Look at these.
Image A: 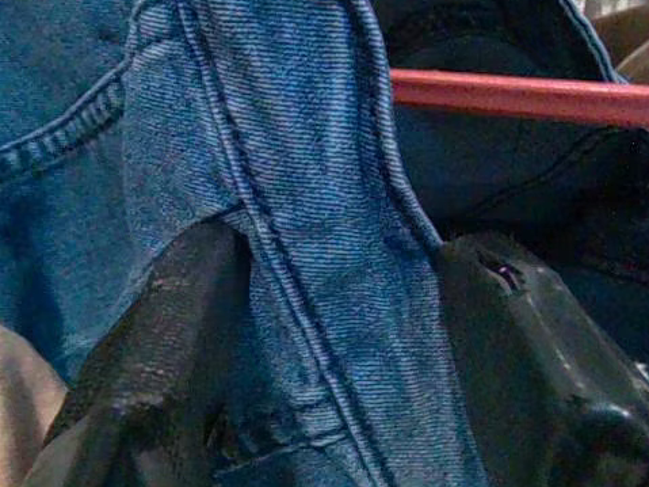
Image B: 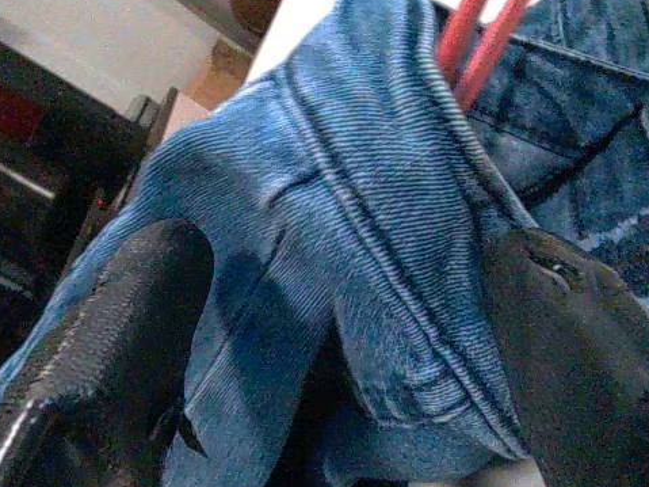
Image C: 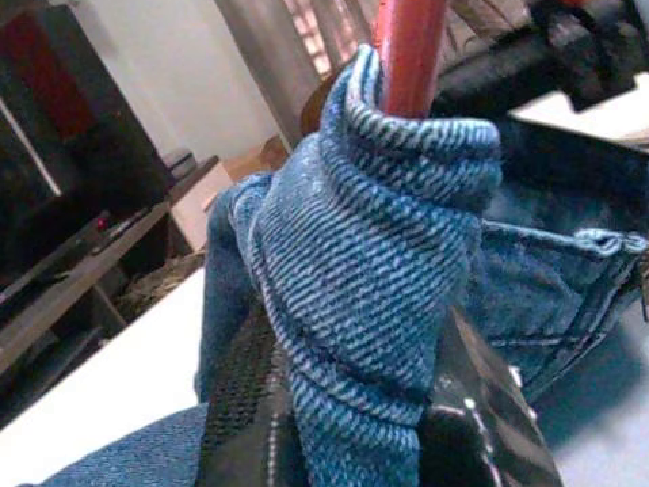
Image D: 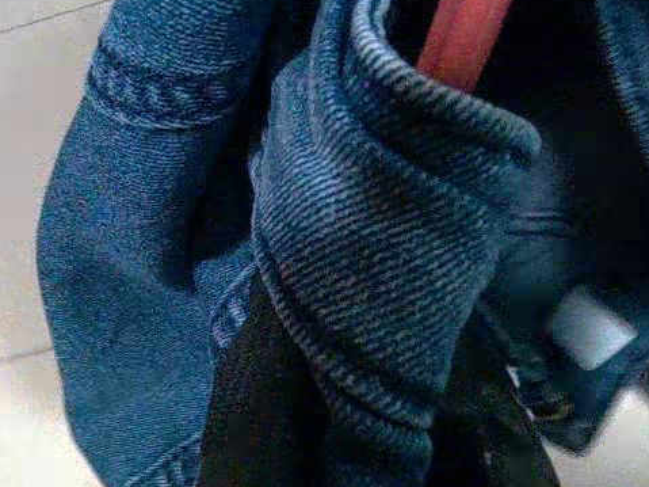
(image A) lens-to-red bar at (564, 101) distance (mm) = 107
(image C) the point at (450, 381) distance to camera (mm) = 62
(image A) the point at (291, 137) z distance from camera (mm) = 95
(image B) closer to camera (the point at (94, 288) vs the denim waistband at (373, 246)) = point at (94, 288)
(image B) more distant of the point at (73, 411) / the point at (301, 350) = point at (301, 350)
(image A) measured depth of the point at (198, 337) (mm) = 68
